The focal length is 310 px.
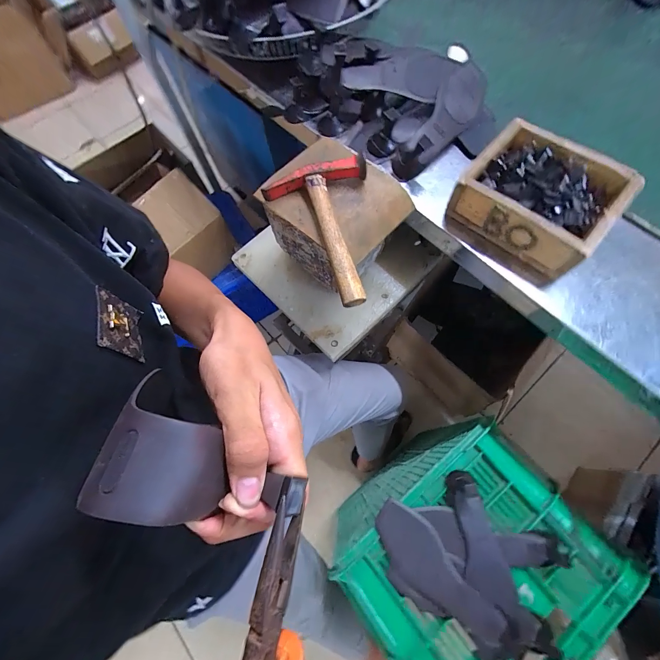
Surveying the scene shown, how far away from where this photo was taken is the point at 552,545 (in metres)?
0.49

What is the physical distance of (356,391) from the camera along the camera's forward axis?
61.9 centimetres

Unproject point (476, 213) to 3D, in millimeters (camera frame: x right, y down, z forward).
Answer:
(200, -159, 423)

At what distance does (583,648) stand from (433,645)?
0.21 m

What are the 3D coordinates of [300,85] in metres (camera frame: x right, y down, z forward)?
(-0.050, -0.411, 0.521)

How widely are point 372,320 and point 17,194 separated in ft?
1.43

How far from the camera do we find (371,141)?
49.3 centimetres

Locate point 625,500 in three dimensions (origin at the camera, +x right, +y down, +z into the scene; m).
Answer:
(0.769, 0.443, 0.805)

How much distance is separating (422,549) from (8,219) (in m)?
0.62

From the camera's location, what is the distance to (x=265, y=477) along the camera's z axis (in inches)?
6.80

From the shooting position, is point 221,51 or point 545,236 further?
point 221,51

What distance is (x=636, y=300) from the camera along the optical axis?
1.306ft

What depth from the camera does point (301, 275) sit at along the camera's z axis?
0.56 m

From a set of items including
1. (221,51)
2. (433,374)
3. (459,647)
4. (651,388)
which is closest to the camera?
(651,388)

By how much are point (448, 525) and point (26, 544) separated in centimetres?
52.9

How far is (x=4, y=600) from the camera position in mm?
157

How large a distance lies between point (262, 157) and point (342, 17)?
23.30 inches

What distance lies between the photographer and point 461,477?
0.52 meters

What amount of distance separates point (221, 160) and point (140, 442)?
1.31m

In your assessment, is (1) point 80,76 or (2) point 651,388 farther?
(1) point 80,76

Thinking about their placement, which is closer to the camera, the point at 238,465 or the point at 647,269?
the point at 238,465

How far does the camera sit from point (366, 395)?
2.061 feet

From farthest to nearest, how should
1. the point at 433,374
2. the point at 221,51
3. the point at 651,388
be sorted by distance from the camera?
the point at 433,374 → the point at 221,51 → the point at 651,388
